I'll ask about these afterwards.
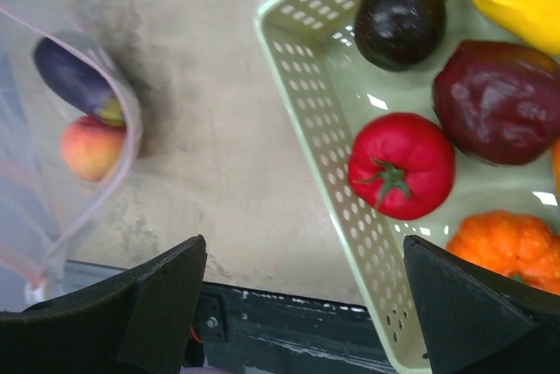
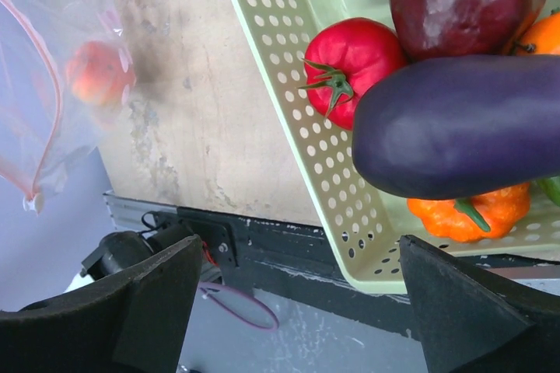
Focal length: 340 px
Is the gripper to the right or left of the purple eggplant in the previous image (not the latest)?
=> right
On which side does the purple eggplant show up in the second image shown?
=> right
